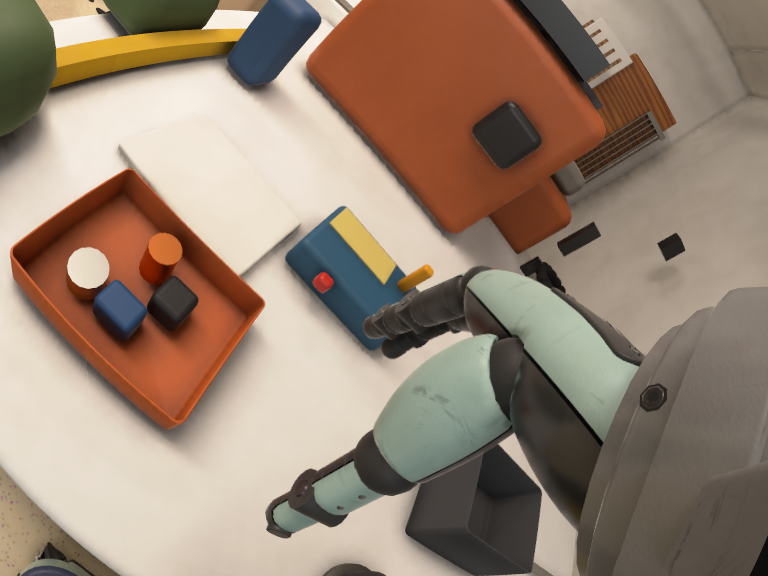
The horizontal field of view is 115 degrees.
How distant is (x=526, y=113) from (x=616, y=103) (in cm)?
262.3

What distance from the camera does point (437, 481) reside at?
565mm

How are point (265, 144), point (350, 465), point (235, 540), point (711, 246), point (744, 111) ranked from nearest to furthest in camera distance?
point (350, 465), point (235, 540), point (265, 144), point (711, 246), point (744, 111)

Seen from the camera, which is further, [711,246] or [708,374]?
[711,246]

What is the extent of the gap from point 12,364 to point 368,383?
1.684 feet

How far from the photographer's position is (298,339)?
556 millimetres

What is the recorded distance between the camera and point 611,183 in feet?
10.286

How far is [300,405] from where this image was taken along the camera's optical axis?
1.658 feet

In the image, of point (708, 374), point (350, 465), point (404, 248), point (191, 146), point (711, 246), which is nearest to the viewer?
point (708, 374)

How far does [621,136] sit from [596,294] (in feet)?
5.168

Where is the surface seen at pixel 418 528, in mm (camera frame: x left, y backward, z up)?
(-52, -502, -366)

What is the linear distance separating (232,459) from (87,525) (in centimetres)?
19.3

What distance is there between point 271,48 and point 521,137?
594mm

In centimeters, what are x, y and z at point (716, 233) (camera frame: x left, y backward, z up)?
(-193.8, -162.3, 31.8)

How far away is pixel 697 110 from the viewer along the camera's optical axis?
2.453m

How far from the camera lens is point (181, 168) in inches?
19.95

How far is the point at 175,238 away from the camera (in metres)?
0.412

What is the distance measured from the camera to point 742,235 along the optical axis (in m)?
1.435

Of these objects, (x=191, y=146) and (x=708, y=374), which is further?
(x=191, y=146)

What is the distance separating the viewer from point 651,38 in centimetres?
230.1

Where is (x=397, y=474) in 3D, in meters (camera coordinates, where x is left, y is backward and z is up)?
(-0.003, -0.084, -0.044)

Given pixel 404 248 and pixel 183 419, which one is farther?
pixel 404 248

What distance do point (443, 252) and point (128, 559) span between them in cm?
95.9
